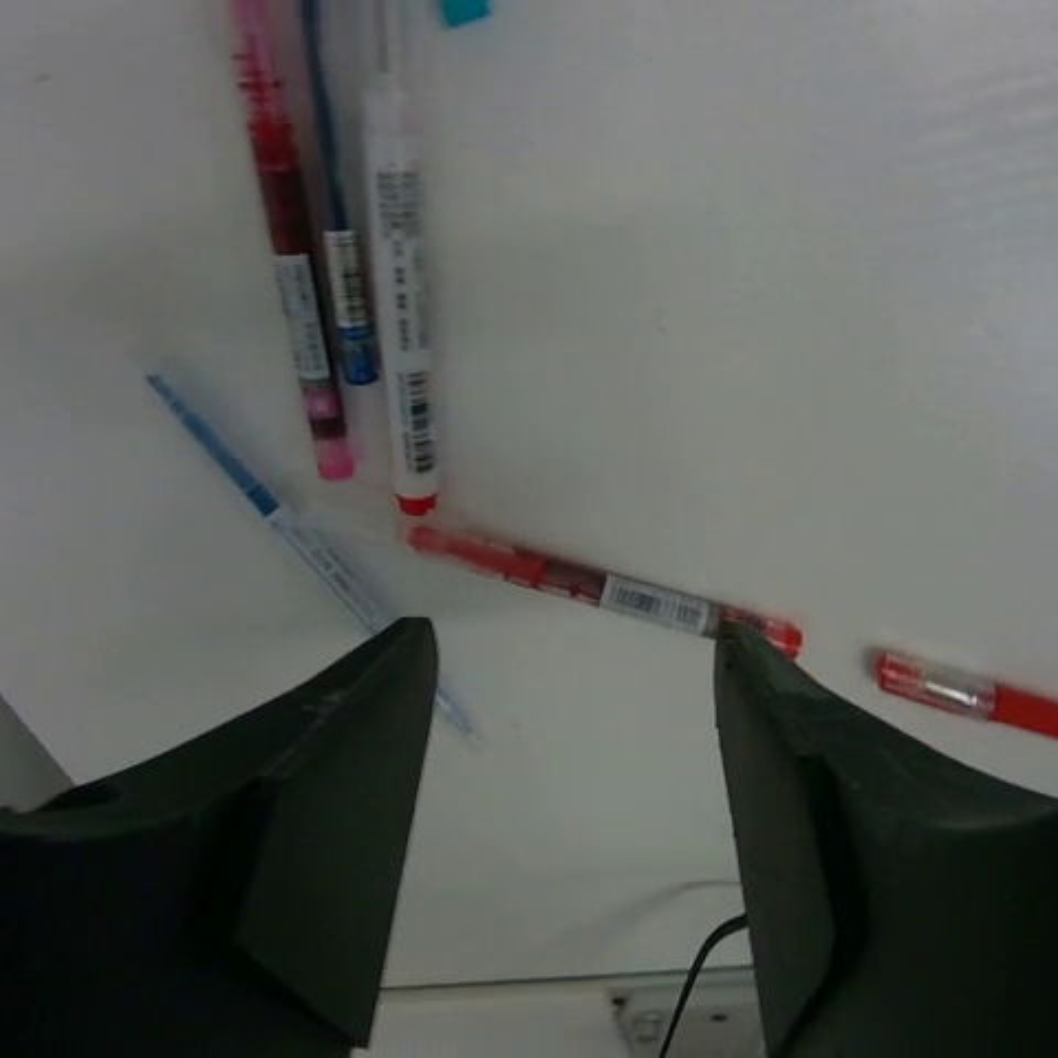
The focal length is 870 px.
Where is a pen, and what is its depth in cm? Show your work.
Position in the image: (523, 567)
Edge pixels: (404, 533), (801, 645)
Apparent size = sqrt((801 - 404)^2 + (645 - 533)^2) = 412 px
Actual size ≈ 11.5 cm
Distance from the camera = focal length * actual size / apparent size = 870 * 11.5 / 412 = 24.3 cm
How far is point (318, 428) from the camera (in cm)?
21.5
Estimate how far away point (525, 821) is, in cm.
30.2
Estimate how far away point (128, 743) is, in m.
0.297
